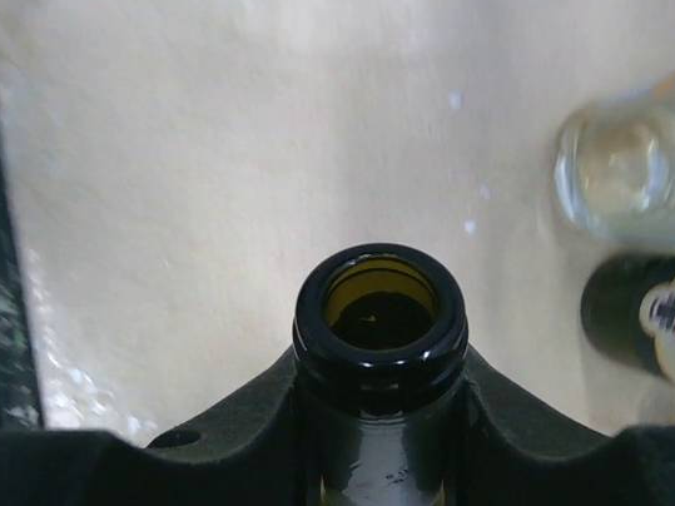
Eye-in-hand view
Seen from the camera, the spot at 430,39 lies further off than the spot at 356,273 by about 0.198 metres.
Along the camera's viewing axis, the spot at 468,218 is 0.311 metres out.
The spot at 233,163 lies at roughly 0.285 metres from the camera.
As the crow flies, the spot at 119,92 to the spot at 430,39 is 0.163 metres.
